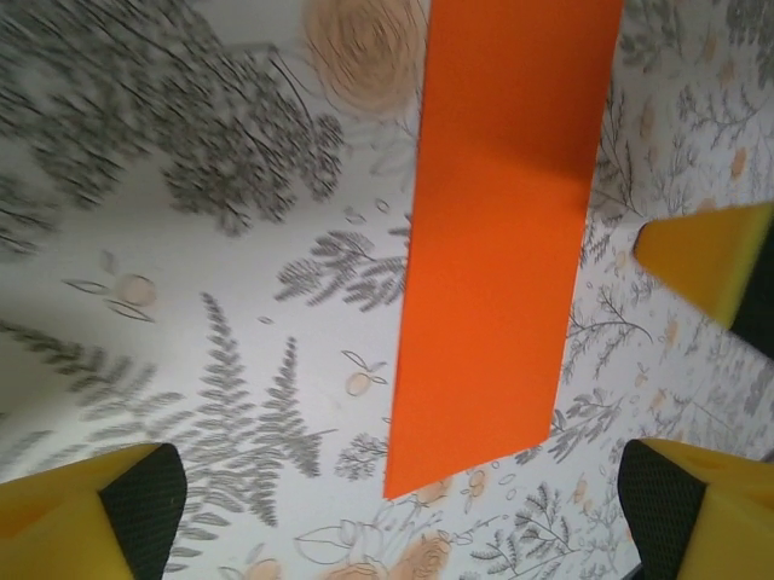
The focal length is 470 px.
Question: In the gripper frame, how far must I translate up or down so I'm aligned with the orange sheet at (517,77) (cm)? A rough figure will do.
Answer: 7 cm up.

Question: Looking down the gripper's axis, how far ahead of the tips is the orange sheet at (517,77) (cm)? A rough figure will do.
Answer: 12 cm.

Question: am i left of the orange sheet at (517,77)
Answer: Yes.

